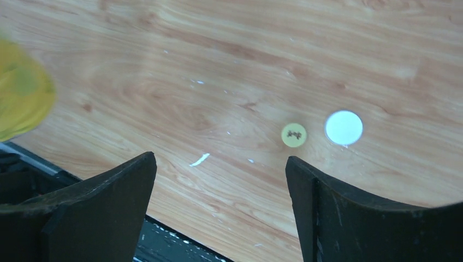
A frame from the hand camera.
How should the gripper move sideways to line up with the yellow bottle: to the left or to the right?
left

hey, in this photo is the yellow cap located at <293, 132> on the left or right side of the yellow bottle?
right

Vertical direction only, in the image: which way is the yellow bottle from the yellow cap located at <293, 132>, up or down?
up

Thinking about the yellow bottle, would the yellow cap located at <293, 132> need to go farther away from the camera or closer to the camera to end up in the same spot?
closer

